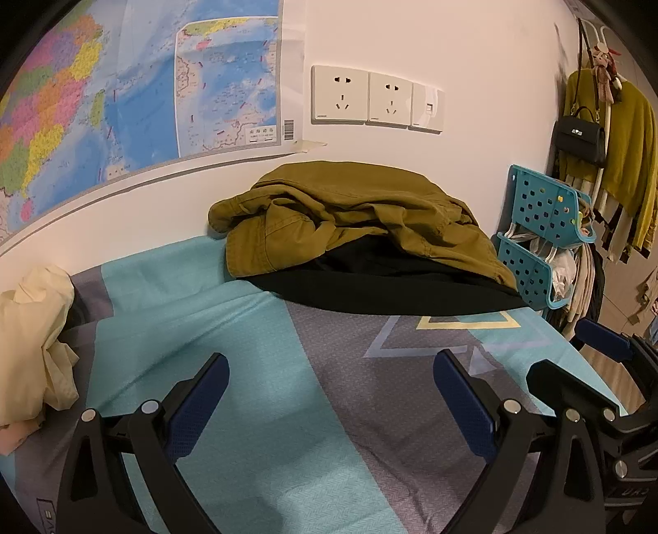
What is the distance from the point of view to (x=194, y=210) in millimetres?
327

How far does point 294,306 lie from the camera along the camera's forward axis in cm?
26.7

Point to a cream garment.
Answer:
(33,340)

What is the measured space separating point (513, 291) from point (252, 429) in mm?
337

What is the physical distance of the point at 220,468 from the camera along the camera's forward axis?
12.9cm

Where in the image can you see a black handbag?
(579, 140)

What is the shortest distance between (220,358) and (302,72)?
0.383 meters

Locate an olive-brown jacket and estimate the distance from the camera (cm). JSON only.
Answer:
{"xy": [354, 217], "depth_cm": 25.1}

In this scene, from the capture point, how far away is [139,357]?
0.636 ft

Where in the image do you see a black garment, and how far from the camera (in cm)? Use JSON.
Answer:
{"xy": [382, 283], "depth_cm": 24.9}

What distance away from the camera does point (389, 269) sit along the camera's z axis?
0.839ft

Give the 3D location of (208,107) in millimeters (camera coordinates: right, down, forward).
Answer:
(-164, -237, 254)

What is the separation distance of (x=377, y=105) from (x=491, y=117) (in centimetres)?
37.8

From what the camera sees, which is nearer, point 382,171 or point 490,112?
point 382,171

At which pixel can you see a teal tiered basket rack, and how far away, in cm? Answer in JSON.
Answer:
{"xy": [539, 229], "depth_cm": 49.2}

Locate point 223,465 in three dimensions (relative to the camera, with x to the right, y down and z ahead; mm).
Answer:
(-75, 131, 132)

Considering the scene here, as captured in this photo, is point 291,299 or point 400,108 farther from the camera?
point 400,108

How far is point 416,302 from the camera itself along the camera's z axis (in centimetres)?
25.1

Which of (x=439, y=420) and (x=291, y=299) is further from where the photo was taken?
(x=291, y=299)

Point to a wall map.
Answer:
[123,81]

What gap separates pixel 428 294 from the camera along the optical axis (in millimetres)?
252

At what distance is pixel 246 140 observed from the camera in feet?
1.004
